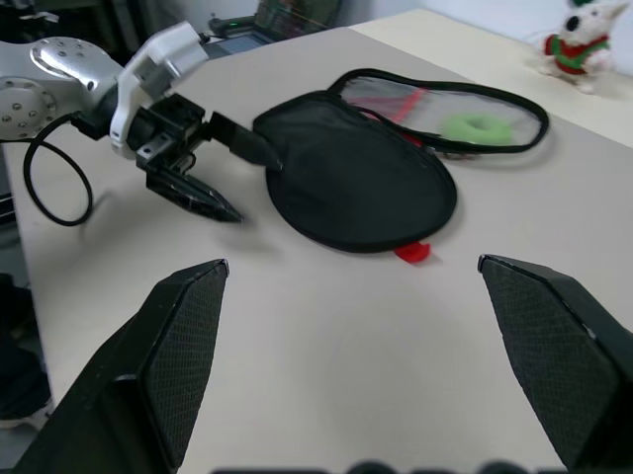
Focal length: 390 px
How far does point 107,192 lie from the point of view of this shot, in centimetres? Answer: 38.7 centimetres
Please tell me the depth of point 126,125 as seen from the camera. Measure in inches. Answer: 11.3 inches
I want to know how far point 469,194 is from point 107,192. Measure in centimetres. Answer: 36.1 centimetres
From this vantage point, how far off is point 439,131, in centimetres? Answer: 45.7 centimetres
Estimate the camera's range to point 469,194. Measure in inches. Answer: 14.9 inches
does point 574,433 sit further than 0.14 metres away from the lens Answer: no
